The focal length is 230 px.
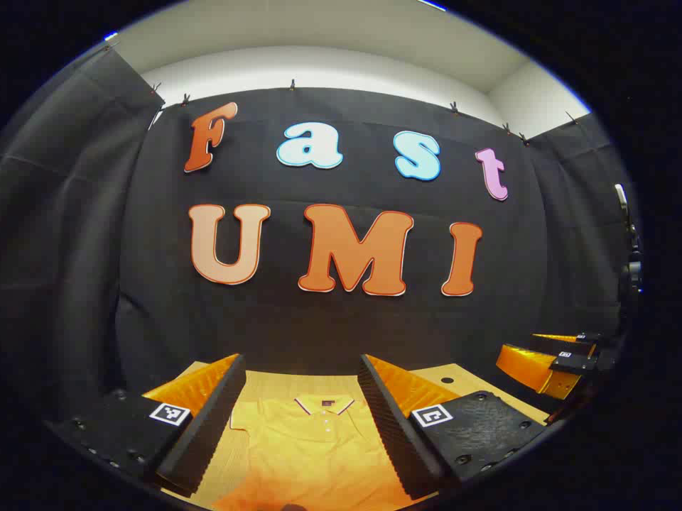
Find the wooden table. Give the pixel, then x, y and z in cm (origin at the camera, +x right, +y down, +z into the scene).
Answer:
(274,387), at (-20.9, 51.9, 63.8)

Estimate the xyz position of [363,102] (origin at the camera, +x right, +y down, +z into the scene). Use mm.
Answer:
(137, -775, 801)

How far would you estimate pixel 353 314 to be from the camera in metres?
0.796

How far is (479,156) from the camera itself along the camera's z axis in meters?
0.867

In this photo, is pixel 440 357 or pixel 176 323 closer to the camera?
pixel 176 323

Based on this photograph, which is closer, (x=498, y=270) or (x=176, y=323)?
(x=176, y=323)

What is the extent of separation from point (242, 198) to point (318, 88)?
2.318 feet

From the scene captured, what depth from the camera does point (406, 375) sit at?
115 millimetres

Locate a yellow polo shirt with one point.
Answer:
(310, 446)

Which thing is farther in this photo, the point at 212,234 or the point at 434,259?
the point at 434,259

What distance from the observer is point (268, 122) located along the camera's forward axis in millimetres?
728

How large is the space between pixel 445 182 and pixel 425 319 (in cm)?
62.6

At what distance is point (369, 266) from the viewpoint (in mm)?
789

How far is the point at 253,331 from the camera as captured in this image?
29.19 inches

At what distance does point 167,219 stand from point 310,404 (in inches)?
34.86

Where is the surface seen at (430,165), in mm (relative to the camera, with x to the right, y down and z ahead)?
(382, -418, 822)

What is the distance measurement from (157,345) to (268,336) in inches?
18.45

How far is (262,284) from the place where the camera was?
2.422ft

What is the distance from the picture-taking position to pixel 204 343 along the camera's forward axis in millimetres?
702
